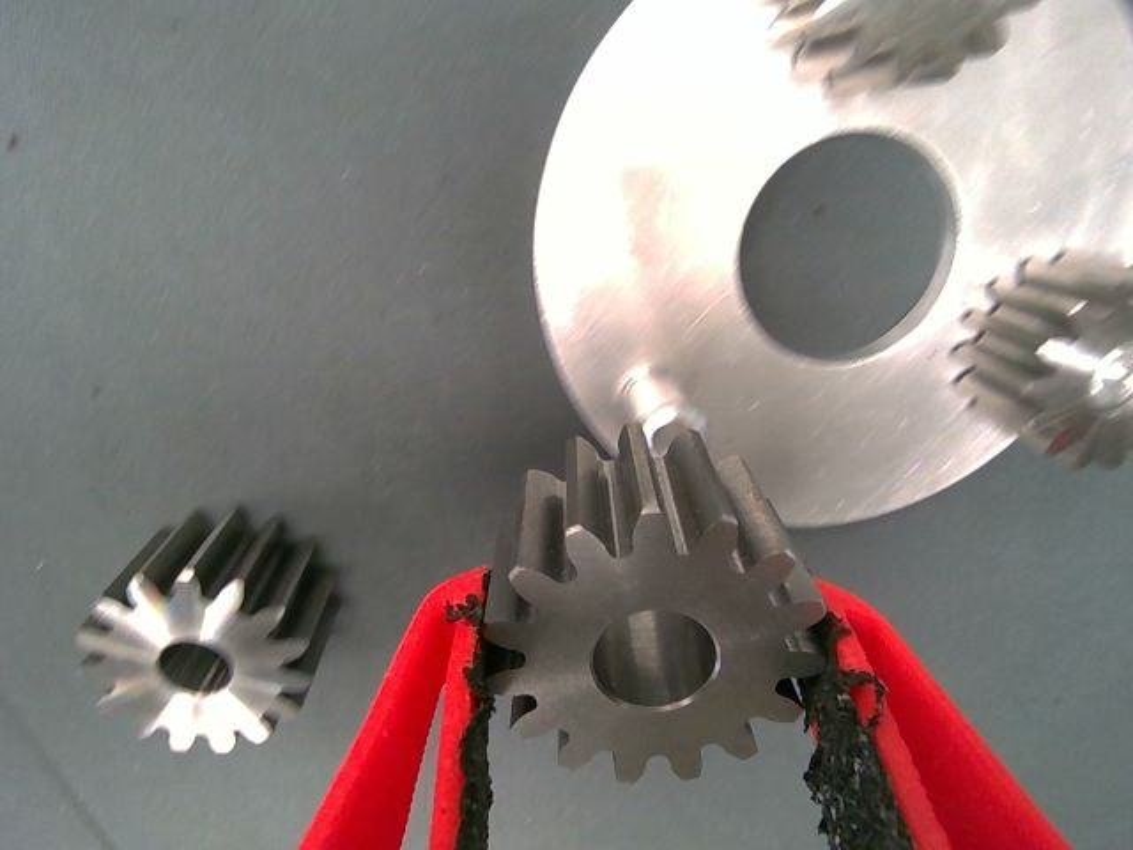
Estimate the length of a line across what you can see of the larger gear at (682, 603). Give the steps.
Physical size ≈ 3.9 cm
Edges: (489, 603), (822, 603)
Size in pixels = 822 − 489 = 333 px
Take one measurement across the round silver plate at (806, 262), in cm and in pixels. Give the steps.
Physical size ≈ 11.0 cm
Edges: (535, 262), (1015, 262)
Size in pixels = 1015 − 535 = 480 px
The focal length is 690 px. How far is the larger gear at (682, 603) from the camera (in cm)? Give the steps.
Distance = focal length × physical size ÷ size in pixels = 690 × 3.9 ÷ 333 = 8.1 cm
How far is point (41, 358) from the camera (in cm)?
15.4
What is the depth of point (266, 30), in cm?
13.4
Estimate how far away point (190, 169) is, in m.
0.142
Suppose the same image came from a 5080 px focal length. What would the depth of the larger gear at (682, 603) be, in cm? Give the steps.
Distance = focal length × physical size ÷ size in pixels = 5080 × 3.9 ÷ 333 = 59.5 cm
